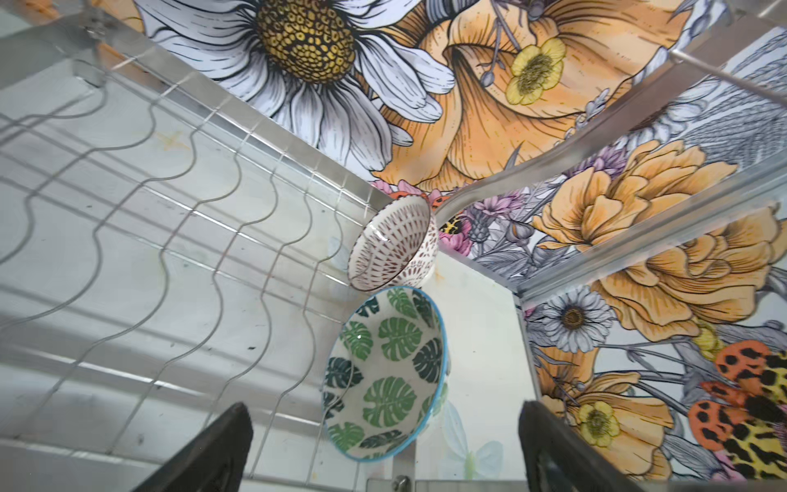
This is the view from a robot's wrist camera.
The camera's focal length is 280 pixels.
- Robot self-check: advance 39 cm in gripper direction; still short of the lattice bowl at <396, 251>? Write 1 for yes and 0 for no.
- 0
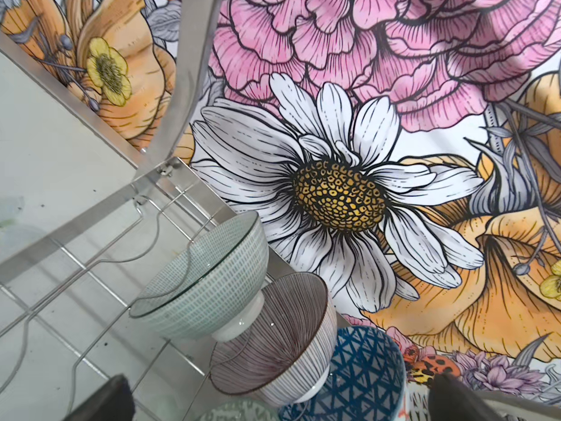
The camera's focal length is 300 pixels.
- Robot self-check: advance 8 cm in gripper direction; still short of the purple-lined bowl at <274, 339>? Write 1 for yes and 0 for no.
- 1
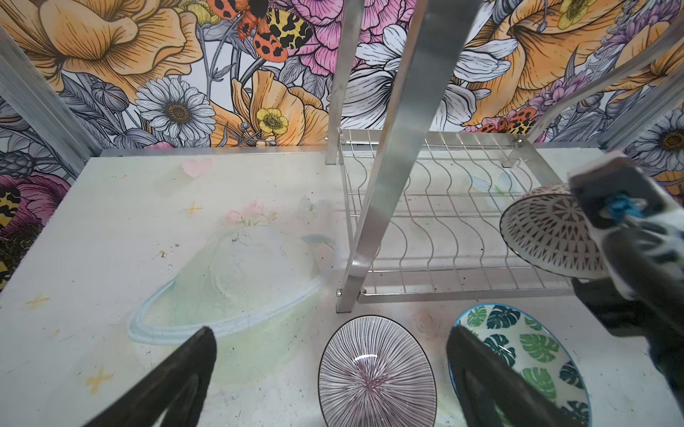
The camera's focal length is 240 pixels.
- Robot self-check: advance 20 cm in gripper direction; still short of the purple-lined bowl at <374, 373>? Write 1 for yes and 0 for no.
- 0
